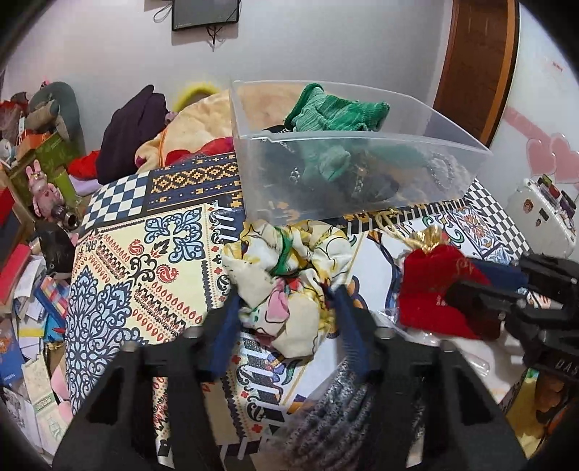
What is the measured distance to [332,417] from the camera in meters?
0.067

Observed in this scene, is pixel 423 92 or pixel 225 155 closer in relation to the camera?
pixel 225 155

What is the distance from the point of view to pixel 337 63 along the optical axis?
126.1cm

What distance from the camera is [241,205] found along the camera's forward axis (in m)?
0.178

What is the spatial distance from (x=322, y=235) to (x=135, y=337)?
0.137 meters

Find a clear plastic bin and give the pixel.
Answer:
(362, 174)

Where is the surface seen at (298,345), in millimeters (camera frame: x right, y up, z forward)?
(4, -54, 99)

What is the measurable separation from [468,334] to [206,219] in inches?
7.92

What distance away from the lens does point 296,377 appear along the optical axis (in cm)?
9.9

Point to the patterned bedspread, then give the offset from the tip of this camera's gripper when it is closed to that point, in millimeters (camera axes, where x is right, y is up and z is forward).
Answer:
[144,261], offset (-106, 15, 7)

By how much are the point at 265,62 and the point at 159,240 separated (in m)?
1.506

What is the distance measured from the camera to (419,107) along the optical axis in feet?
0.781

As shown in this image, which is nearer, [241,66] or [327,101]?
[327,101]

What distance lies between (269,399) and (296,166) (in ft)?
0.412

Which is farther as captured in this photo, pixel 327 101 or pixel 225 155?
pixel 225 155

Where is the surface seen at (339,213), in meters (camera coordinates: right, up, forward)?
(0.039, 0.016, 0.170)

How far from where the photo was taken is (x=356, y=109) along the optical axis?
0.136 meters

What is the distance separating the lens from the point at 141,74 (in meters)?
0.883

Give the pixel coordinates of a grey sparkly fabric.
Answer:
(336, 416)

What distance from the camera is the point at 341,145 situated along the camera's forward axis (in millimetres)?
115

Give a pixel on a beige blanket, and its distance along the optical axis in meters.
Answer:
[202, 123], 0.598 meters
